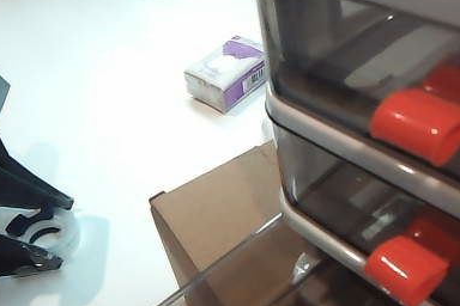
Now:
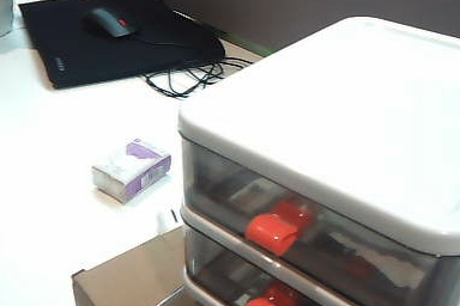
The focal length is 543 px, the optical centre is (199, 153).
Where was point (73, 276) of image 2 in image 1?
[151, 200]
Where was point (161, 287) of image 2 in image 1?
[259, 212]
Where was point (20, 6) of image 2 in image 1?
out of view
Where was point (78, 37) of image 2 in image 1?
out of view
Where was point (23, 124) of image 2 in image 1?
[113, 33]
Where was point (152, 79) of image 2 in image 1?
out of view
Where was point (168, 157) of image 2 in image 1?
hidden
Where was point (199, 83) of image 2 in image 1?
out of view
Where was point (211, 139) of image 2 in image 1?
out of view
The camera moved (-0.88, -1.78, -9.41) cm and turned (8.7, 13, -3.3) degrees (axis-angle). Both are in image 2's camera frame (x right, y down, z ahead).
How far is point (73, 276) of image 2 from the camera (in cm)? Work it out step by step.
In image 1: (151, 200)
Lens distortion: small
Without the rotation = (151, 200) rotated by (-8.7, -13, 3.3) degrees = (13, 283)
Shift in x = 13 - 73 = -60 px
Pixels from centre = 13 - 199 = -186 px
Depth = (focal length × move right - pixels from centre × move ahead) / shift = (543 × (-0.88) - (-186) × (-9.41)) / (-60) = (-477.84 - 1750.26) / (-60) = -2228.1 / (-60) = 37.1 cm
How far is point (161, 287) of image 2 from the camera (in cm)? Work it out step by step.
In image 1: (259, 212)
Lens distortion: small
Without the rotation = (259, 212) rotated by (-8.7, -13, 3.3) degrees = (129, 298)
Shift in x = 129 - 161 = -32 px
Pixels from centre = 129 - 199 = -70 px
Depth = (focal length × move right - pixels from centre × move ahead) / shift = (543 × (-0.88) - (-70) × (-9.41)) / (-32) = (-477.84 - 658.7) / (-32) = -1136.54 / (-32) = 35.5 cm
